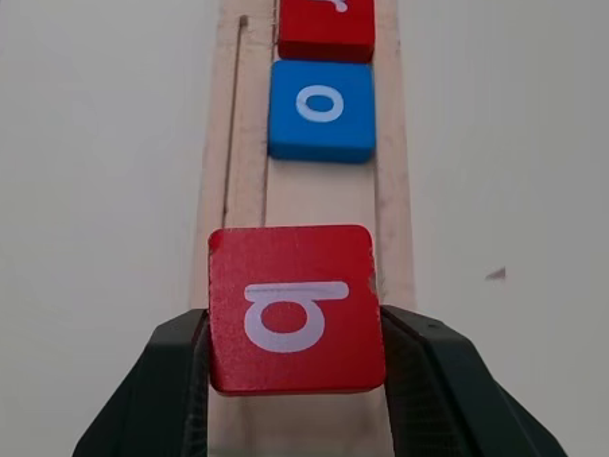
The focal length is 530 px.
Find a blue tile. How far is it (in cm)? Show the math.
Location: (321, 101)
Edges: (269, 109), (374, 114)
Size in pixels = √((374 − 269)² + (114 − 109)²) = 105 px
Real size ≈ 3.1 cm
Depth = focal length × real size ÷ size in pixels = 530 × 3.1 ÷ 105 = 15.6 cm
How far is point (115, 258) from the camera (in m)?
0.153
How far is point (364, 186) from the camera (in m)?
0.157
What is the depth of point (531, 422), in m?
0.066
